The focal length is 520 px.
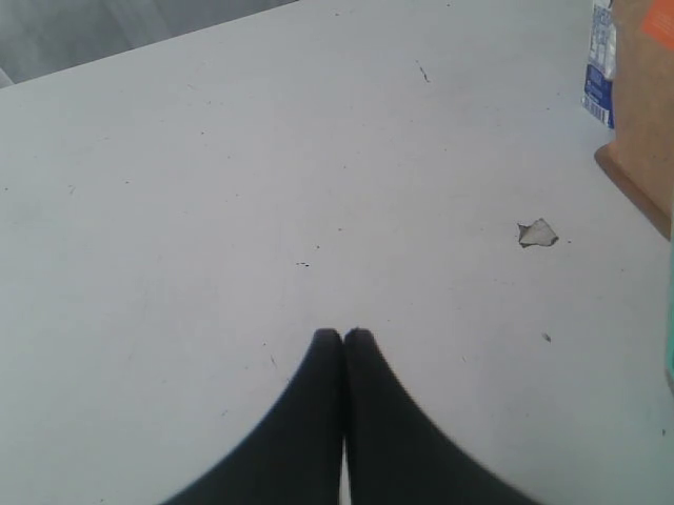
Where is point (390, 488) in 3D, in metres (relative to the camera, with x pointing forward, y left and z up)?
(0.061, -0.006, -0.030)

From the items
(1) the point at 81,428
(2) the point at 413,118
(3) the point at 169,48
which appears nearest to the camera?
(1) the point at 81,428

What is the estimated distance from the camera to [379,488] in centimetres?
6.1

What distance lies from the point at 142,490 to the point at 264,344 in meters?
0.086

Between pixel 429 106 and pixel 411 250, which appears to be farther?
pixel 429 106

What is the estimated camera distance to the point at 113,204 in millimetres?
408

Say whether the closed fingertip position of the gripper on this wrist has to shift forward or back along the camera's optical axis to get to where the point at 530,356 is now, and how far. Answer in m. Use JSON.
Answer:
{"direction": "forward", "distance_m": 0.121}

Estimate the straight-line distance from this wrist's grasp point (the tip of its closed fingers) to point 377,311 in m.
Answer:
0.160

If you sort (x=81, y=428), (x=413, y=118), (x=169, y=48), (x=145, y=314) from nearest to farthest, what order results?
1. (x=81, y=428)
2. (x=145, y=314)
3. (x=413, y=118)
4. (x=169, y=48)

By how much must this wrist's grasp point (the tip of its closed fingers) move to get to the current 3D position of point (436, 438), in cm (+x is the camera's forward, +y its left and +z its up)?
(-4.5, -1.3, 0.2)

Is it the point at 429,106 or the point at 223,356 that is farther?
the point at 429,106

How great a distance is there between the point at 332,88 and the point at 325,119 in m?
0.049

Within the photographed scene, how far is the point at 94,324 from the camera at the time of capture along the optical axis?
31.9 centimetres

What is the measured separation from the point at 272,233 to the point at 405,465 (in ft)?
0.926

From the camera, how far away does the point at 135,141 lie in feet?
1.556

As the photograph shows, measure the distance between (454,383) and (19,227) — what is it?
0.359m

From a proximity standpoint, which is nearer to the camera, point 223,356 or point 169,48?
point 223,356

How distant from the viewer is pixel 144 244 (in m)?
0.364

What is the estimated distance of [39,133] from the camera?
0.528 m

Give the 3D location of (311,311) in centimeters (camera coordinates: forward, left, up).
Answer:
(28.7, 1.3, -4.6)

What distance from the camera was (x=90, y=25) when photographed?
2.007 ft

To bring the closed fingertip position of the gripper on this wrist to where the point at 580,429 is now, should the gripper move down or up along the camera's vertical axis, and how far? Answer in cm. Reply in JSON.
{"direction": "down", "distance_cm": 5.0}

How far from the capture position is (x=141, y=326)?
0.309 metres

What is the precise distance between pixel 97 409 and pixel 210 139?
9.69 inches

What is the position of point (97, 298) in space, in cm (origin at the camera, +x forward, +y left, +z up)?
(33.5, 15.2, -4.4)

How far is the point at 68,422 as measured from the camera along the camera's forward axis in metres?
0.271

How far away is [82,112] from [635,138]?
0.503m
